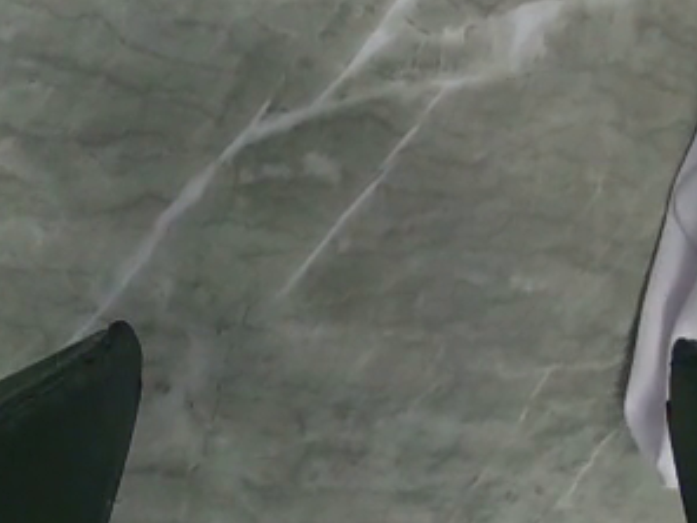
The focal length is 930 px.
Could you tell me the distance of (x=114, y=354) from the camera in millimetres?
144

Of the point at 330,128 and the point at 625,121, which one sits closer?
the point at 330,128

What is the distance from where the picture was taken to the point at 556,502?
25.1 centimetres

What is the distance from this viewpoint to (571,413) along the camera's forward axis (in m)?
0.242

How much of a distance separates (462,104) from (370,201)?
3.0 cm

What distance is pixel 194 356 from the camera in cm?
20.5

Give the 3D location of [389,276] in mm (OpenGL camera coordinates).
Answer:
(10, -3, -212)

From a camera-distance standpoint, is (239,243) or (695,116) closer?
(239,243)

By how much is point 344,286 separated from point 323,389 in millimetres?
26

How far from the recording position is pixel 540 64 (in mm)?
206

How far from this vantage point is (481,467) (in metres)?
0.239

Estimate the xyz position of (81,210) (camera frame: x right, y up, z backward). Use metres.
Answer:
(-0.052, 0.010, -0.187)

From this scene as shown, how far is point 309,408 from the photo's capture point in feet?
0.714

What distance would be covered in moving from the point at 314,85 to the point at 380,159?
0.072 feet

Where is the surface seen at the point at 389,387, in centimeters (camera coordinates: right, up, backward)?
(1.0, -3.0, -22.2)

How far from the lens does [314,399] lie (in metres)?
0.217

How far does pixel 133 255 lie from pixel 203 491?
0.060 metres

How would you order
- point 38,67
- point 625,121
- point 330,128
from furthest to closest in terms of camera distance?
point 625,121 > point 330,128 > point 38,67

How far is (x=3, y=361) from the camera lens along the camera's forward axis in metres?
0.192

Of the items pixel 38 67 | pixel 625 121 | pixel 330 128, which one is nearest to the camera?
pixel 38 67

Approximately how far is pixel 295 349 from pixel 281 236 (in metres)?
0.027

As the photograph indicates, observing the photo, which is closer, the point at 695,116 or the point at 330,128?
the point at 330,128

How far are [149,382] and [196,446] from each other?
0.065ft
